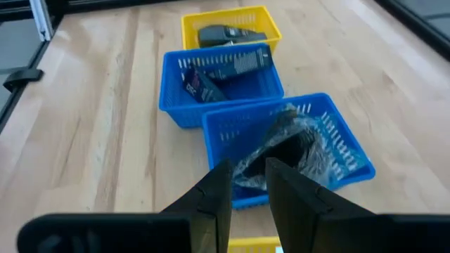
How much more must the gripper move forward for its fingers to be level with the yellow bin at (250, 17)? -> about 36.0 cm
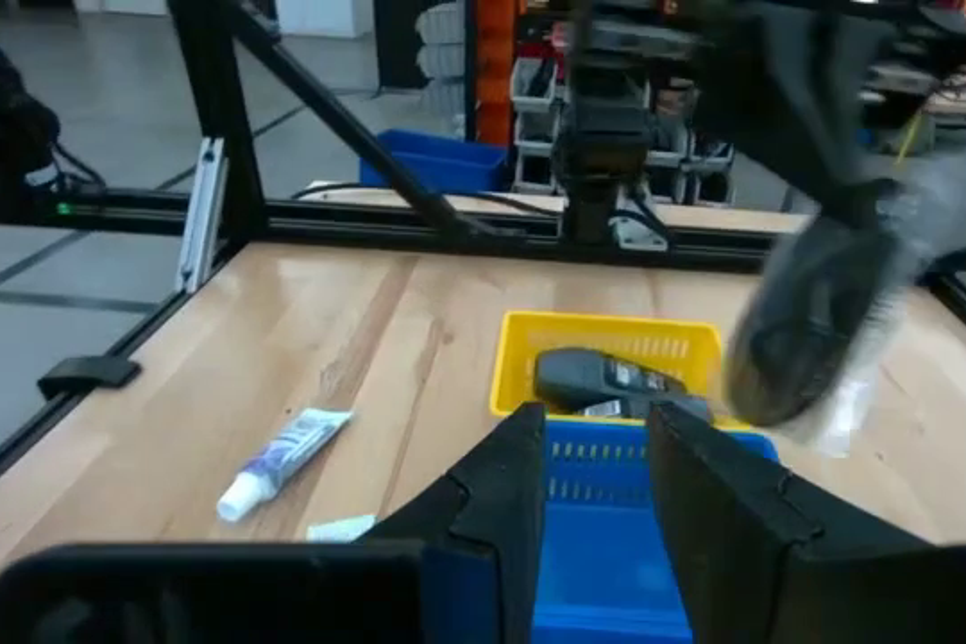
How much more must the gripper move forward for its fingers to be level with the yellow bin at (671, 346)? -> about 28.6 cm
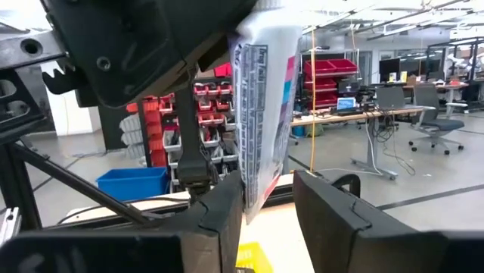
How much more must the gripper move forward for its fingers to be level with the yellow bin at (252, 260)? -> about 21.0 cm
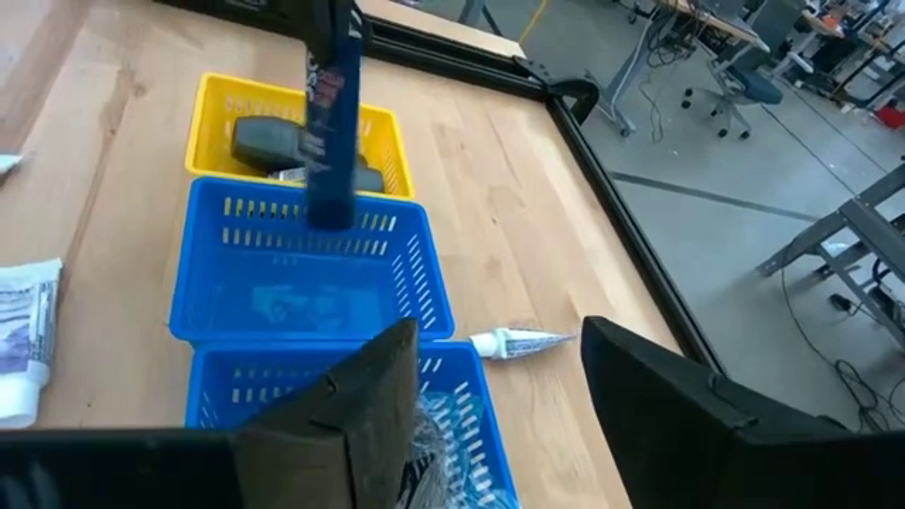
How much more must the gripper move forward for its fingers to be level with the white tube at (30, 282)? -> about 13.4 cm
